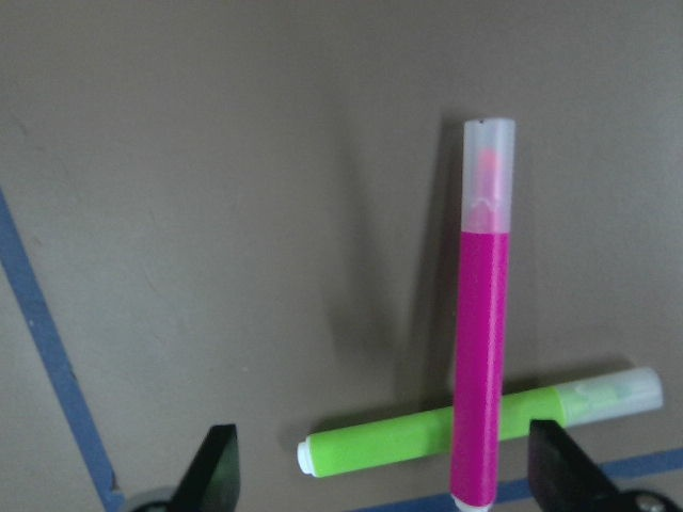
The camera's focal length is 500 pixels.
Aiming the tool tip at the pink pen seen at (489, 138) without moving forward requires 34 mm right and 95 mm up.
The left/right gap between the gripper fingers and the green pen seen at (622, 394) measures 88 mm right.
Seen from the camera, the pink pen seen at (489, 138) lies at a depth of 155 mm.
